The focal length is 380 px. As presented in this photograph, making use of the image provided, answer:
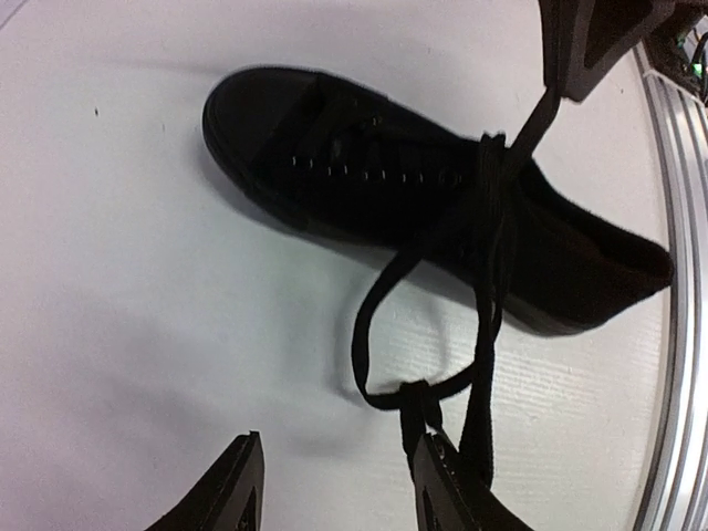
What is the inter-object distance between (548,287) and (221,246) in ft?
0.543

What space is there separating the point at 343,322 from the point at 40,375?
0.185m

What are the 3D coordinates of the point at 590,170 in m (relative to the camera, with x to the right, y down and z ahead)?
(0.177, -0.063, 0.227)

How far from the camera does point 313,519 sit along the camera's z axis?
15.6cm

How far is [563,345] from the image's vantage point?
189 mm

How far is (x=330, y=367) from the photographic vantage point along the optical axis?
180 millimetres

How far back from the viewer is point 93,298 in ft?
0.596

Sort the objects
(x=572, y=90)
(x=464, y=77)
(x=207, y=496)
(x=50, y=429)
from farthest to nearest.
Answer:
(x=464, y=77) > (x=50, y=429) > (x=572, y=90) > (x=207, y=496)

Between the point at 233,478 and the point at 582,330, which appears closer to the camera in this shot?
the point at 233,478

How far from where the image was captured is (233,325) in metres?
0.183

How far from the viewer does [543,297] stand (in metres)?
0.159

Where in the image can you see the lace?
(487,287)

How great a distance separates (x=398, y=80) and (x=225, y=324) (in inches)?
7.54

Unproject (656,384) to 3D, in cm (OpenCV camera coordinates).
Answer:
(21.1, 8.5, 18.4)

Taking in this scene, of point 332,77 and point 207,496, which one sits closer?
point 207,496

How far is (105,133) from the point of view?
0.701 feet

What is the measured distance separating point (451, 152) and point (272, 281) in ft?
0.355

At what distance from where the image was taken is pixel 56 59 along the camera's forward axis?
9.31 inches
